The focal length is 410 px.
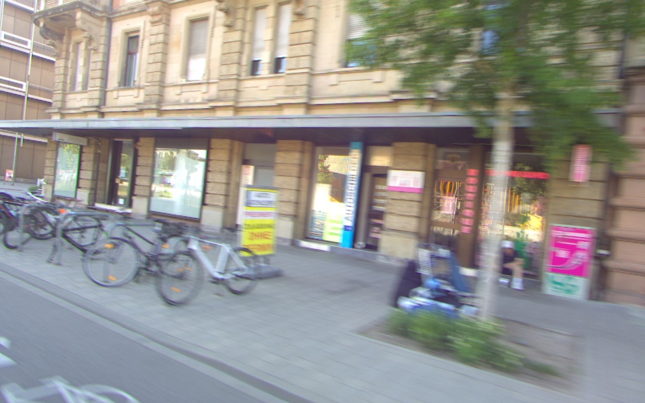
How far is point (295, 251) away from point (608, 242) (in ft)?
23.9

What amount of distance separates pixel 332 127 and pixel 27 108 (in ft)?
152

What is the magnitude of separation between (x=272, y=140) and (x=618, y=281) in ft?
32.2

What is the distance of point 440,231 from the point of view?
1168 centimetres

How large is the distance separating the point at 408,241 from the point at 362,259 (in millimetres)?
1340

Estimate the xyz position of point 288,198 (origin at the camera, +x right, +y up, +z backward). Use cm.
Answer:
(-100, 8, -1270)

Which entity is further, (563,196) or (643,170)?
(563,196)

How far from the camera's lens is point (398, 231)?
35.0 feet

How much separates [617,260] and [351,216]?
6.34 meters

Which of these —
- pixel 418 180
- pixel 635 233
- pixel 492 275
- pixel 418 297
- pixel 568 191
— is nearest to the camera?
pixel 492 275

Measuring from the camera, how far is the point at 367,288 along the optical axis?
7.30 metres

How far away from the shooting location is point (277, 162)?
42.7 feet

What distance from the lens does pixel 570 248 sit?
803 centimetres

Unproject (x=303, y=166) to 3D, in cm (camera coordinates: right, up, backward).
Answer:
(-55, 101, -1275)

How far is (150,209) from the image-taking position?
16.5m

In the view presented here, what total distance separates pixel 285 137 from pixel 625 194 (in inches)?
340

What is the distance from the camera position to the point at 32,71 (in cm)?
4463

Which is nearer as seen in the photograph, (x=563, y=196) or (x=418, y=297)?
(x=418, y=297)

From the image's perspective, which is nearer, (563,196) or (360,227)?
(563,196)

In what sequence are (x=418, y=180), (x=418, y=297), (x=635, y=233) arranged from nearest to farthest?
(x=418, y=297), (x=635, y=233), (x=418, y=180)

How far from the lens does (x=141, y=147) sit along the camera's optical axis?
671 inches

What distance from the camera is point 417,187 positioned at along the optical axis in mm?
10415

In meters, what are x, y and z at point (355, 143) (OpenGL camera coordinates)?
(0.95, 1.57, -11.71)
